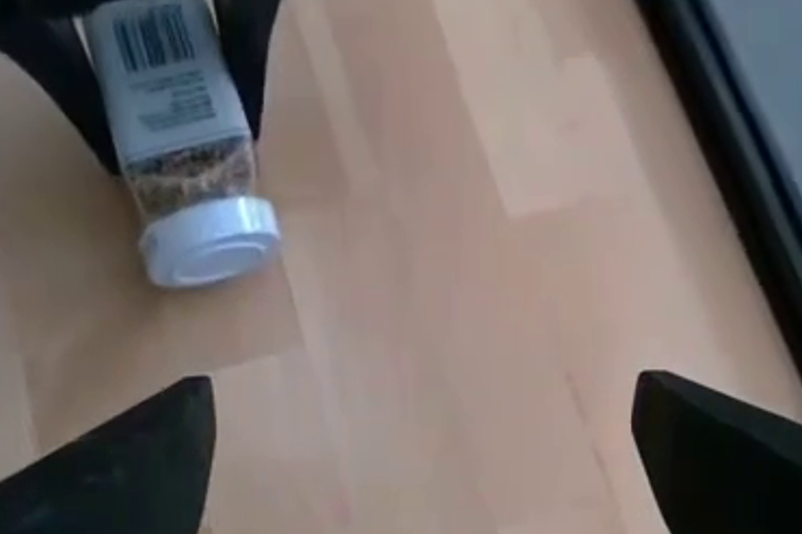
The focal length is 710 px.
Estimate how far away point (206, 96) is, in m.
0.228
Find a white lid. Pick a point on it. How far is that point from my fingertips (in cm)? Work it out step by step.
Where the fingertips would meet: pixel (422, 415), depth: about 10.9 cm
White lid: pixel (212, 241), depth: about 21.9 cm
Forward = object depth - fingertip depth = 21.9 - 10.9 = 11.0 cm
Right of the fingertips: about -5.4 cm
Down from the fingertips: about -3.5 cm
Straight-line distance = sqrt(forward^2 + right^2 + down^2) = sqrt(11.0^2 + (-5.4)^2 + (-3.5)^2) = 12.7 cm
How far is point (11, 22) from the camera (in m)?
0.184
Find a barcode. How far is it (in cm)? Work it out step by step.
Pixel: (150, 33)
Opposite edges: (119, 48), (186, 29)
Apparent size = sqrt((186 - 119)^2 + (48 - 29)^2) = 70 px
Actual size: about 2.2 cm
Distance from the camera = focal length * actual size / apparent size = 710 * 2.2 / 70 = 22.3 cm
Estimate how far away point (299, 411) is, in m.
0.250
